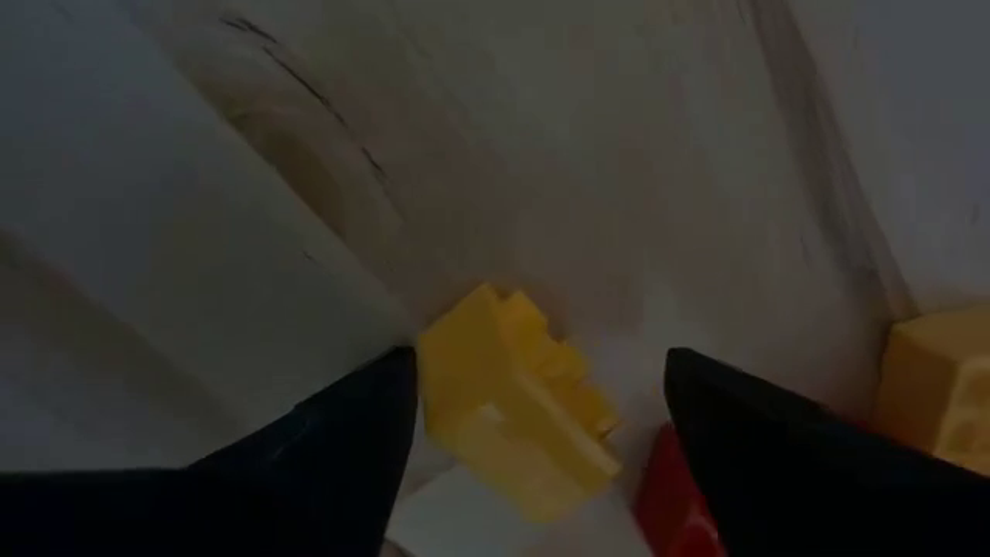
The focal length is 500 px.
- 0.018 m wide hole, the yellow block at (520, 418) pass or not
= no
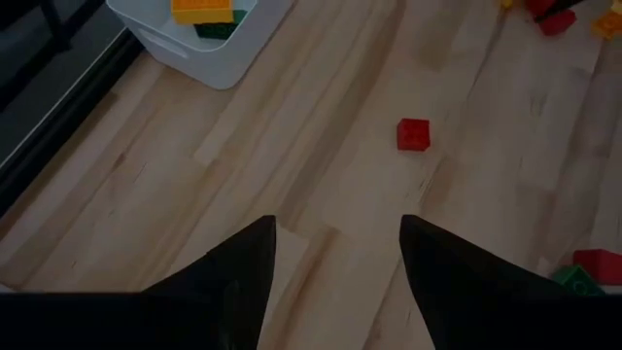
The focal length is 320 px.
- 0.049 m wide hole, the red block at (413, 127) pass or not
= yes
